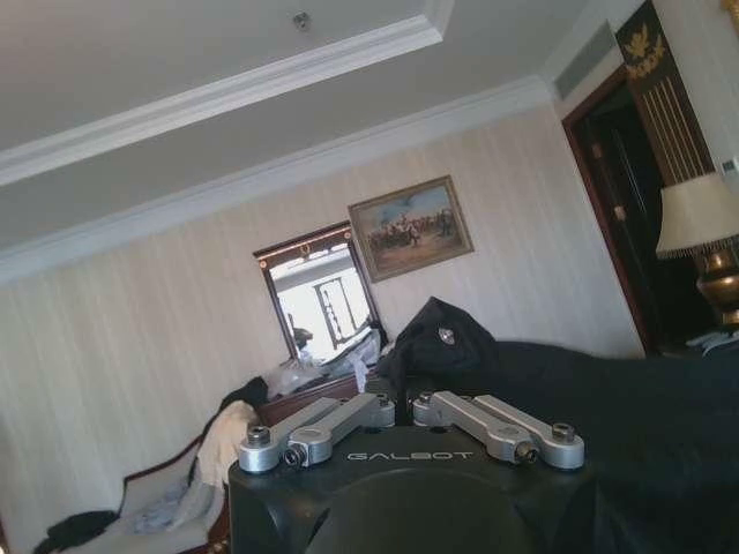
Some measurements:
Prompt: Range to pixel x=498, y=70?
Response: About 126.5 in.

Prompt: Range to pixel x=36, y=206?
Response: About 111.8 in.

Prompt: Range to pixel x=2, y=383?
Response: About 133.5 in.

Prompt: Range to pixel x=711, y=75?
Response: About 83.8 in.

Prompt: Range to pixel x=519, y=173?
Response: About 138.7 in.

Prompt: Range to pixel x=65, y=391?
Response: About 133.3 in.

